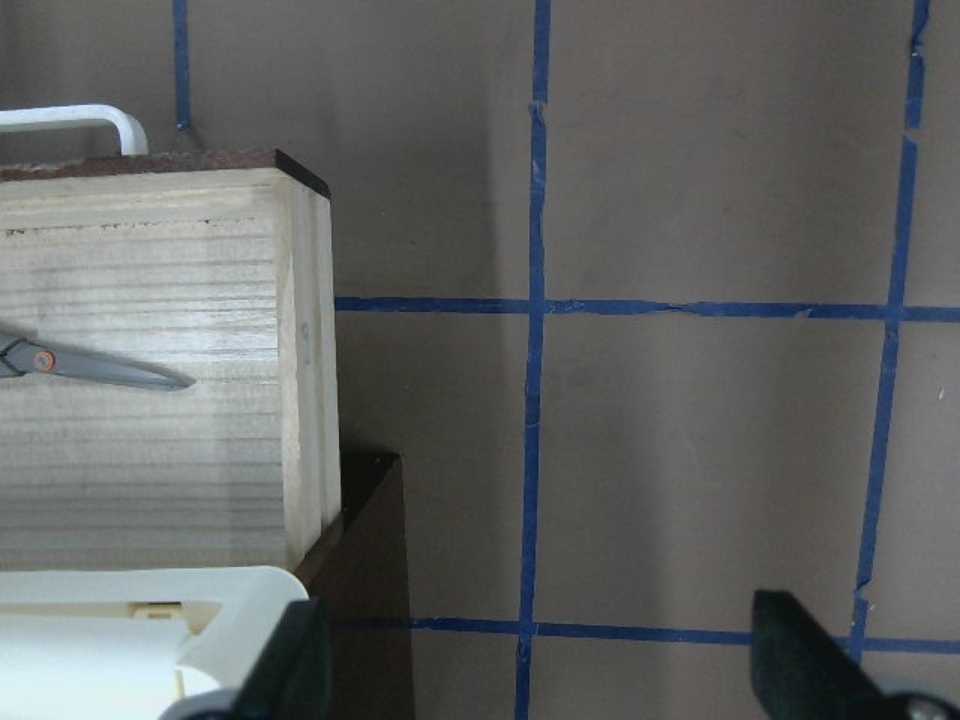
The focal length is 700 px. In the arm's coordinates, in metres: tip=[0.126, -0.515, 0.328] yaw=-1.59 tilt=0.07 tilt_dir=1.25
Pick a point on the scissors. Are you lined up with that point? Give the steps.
Scissors: pixel (21, 356)
Where the gripper would land: (535, 399)
Offset right in the image ≈ -0.284 m
Offset up in the image ≈ 0.046 m
Image right, in the arm's axes = (cos(yaw), sin(yaw)) = (cos(-1.59), sin(-1.59)) = (-0.019, -1.000)
Image up, in the arm's axes = (-sin(yaw), cos(yaw)) = (1.000, -0.019)
Move = offset right * image right + offset up * image up = -0.284 * (-0.019, -1.000) + 0.046 * (1.000, -0.019) = (0.051, 0.283) m
New position = tip + move = (0.126, -0.515) + (0.051, 0.283) = (0.177, -0.232) m
Length of the move = sqrt(0.051^2 + 0.283^2) = 0.288 m
Lined up (within 0.02 m)? 0.288 >= 0.02, so no
